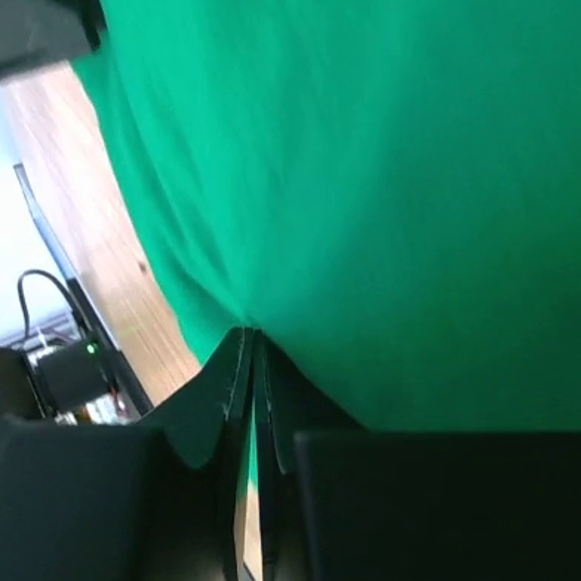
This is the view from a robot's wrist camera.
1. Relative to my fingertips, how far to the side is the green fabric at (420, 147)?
Right: 0.025 m
